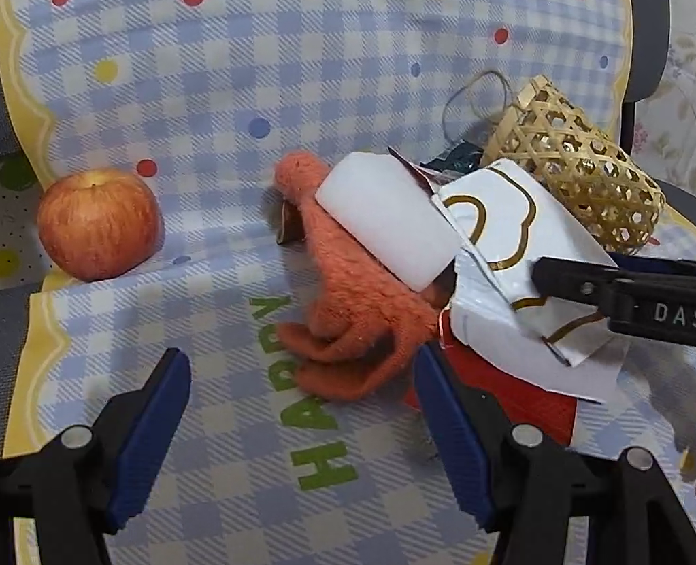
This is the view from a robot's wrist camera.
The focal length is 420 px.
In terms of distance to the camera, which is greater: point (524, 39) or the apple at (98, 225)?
point (524, 39)
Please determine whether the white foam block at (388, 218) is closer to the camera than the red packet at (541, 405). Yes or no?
no
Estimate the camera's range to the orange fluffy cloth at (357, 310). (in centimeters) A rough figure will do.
17
